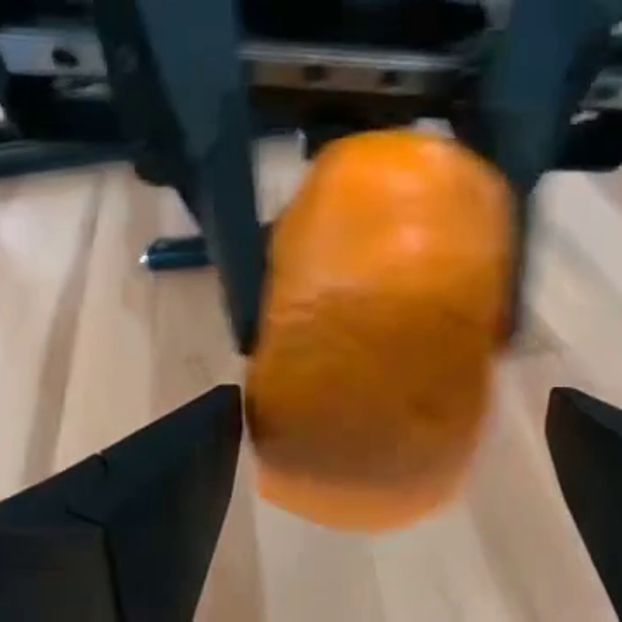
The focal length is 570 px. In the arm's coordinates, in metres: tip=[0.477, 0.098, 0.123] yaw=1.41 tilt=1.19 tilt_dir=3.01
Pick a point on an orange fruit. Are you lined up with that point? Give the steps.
Orange fruit: pixel (389, 244)
Going straight down, the gripper lands at: (398, 411)
Error right in the picture ≈ -0.001 m
Error up in the picture ≈ 0.005 m
Picture right, in the arm's axes = (cos(yaw), sin(yaw)) = (cos(1.41), sin(1.41)) = (0.160, 0.987)
Picture up, in the arm's axes = (-sin(yaw), cos(yaw)) = (-0.987, 0.160)
Move = error right × picture right + error up × picture up = -0.001 × (0.160, 0.987) + 0.005 × (-0.987, 0.160) = (-0.005, 0.000) m
Goal = tip + move = (0.477, 0.098) + (-0.005, 0.000) = (0.472, 0.098) m
Distance to move = √((-0.005)² + 0.000²) = 0.005 m
Lined up (within 0.02 m)? 0.005 < 0.02, so yes
